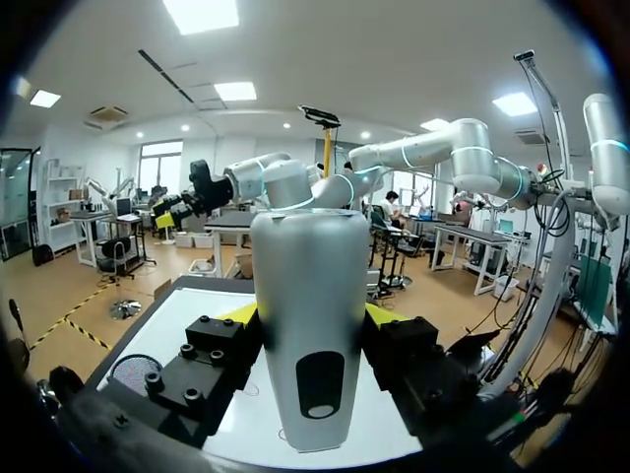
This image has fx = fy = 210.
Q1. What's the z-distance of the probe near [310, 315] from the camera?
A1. The depth is 0.08 meters.

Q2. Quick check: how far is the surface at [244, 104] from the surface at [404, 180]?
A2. I'd say 4.34 meters.

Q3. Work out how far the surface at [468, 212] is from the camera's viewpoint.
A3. About 4.94 meters from the camera.

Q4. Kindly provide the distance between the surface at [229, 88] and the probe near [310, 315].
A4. About 3.31 meters.

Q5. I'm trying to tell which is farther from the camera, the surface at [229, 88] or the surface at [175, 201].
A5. The surface at [229, 88], it's more distant.

